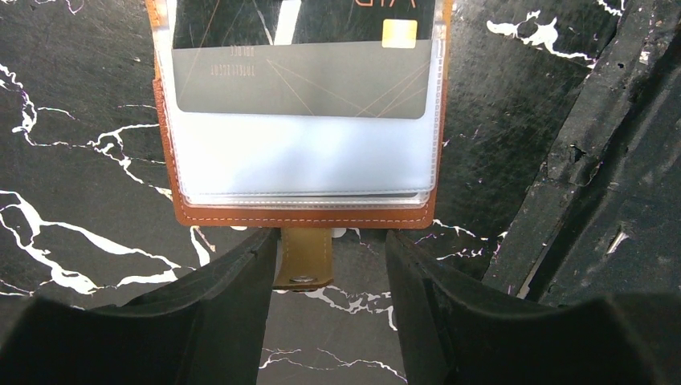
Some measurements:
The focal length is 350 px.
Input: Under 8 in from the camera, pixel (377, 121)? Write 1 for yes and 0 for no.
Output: 1
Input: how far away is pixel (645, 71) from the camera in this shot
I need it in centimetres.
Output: roughly 13.5 cm
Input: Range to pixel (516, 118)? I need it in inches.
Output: roughly 5.3 in
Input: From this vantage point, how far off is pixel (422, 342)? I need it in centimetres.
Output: roughly 8.9 cm
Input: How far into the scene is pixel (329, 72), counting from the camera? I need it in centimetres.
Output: roughly 11.6 cm
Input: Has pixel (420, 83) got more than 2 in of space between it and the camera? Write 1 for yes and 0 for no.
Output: 1
